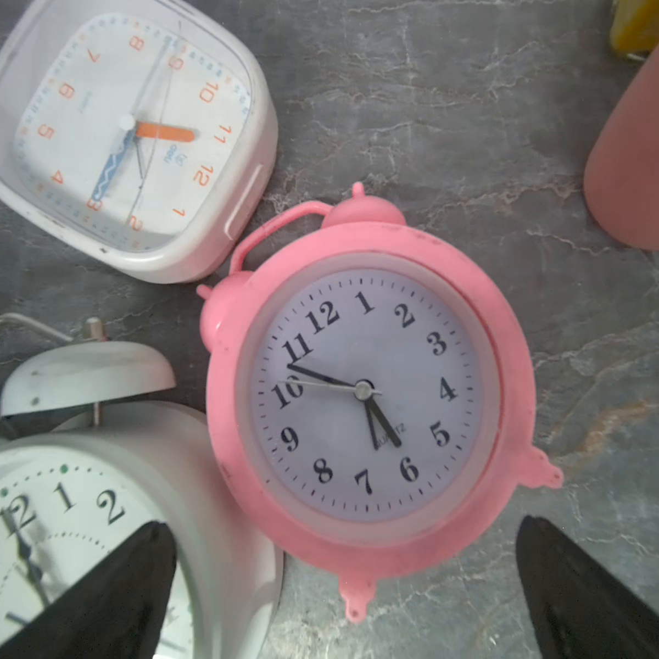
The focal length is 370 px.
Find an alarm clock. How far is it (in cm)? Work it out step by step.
Position in the image: (372, 383)
Opposite edges: (256, 229), (469, 544)
Span in pixels = √((469 - 256)² + (544 - 229)²) = 380 px
True span ≈ 13.7 cm
Distance from the camera = focal length · true span / span in pixels = 370 · 13.7 / 380 = 13.3 cm
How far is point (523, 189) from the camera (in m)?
0.162
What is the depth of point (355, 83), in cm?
17.2
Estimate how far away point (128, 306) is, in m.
0.165
